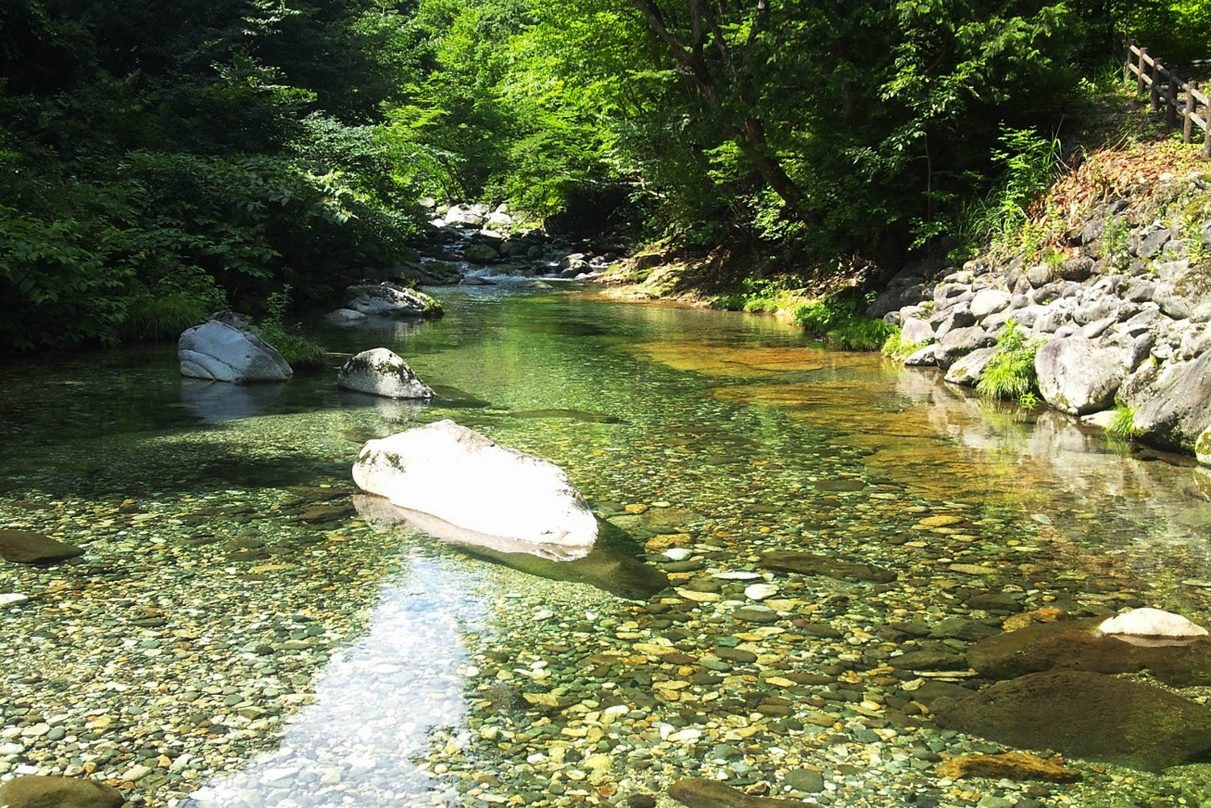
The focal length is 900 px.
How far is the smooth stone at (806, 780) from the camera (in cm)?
304.7
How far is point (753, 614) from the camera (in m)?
4.35
